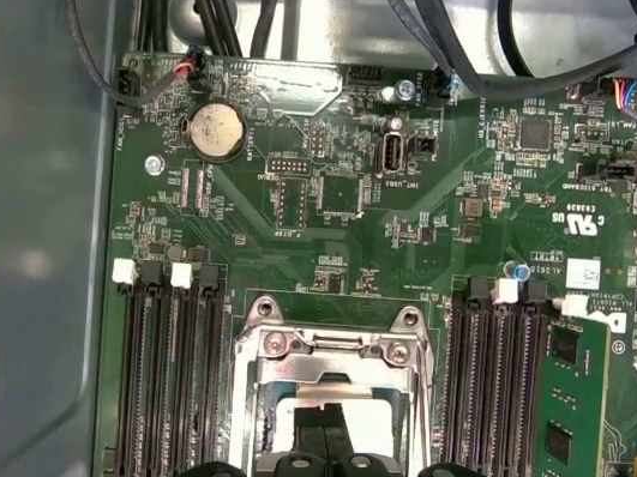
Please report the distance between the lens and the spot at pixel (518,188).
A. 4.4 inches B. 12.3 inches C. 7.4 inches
C
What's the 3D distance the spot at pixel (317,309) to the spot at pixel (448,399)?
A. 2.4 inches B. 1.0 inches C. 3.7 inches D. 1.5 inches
A
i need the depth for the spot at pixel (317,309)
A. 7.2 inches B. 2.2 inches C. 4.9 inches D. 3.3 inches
A
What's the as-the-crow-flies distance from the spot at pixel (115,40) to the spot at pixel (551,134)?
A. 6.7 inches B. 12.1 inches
A
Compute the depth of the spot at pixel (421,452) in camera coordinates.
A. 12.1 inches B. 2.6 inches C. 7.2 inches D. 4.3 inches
C
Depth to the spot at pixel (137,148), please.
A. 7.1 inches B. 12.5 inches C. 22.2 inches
A
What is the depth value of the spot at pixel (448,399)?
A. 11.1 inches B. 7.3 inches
B
